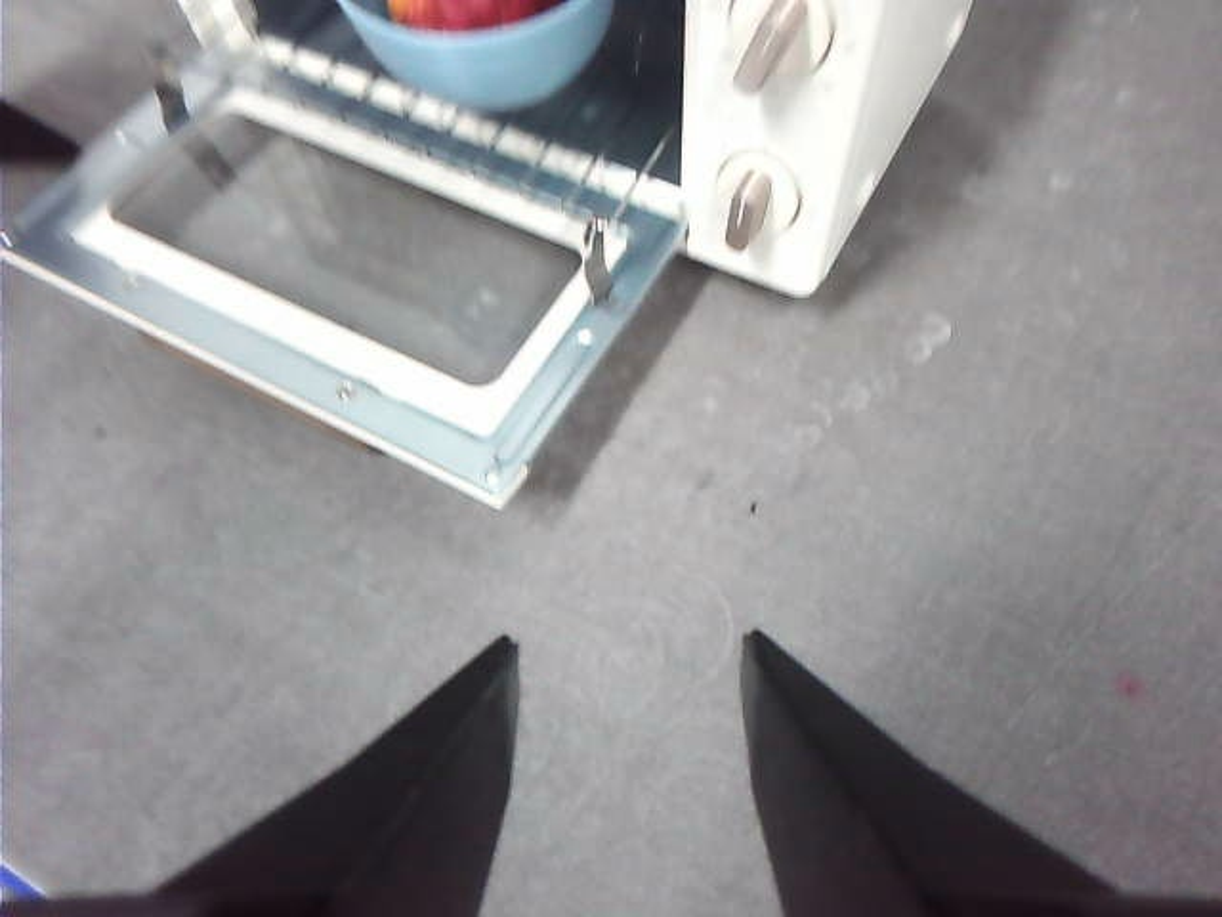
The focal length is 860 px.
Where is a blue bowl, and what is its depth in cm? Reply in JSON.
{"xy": [510, 65], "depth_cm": 34.0}
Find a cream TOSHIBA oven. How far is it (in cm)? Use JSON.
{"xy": [405, 262], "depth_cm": 45.0}
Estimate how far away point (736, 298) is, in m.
0.430
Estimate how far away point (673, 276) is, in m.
0.439
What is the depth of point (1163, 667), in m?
0.335
